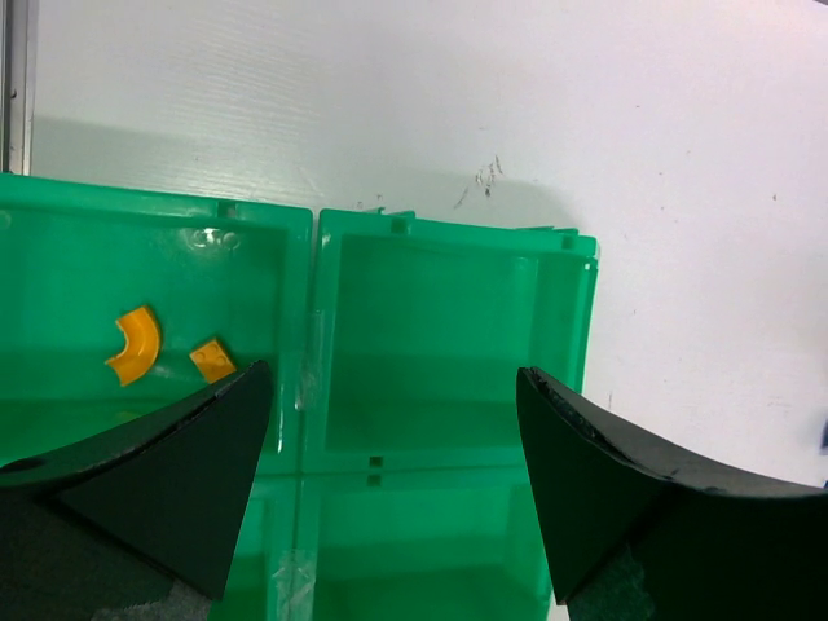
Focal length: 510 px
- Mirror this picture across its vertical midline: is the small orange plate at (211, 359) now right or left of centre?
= right
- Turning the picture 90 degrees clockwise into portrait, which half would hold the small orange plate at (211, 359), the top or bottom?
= top
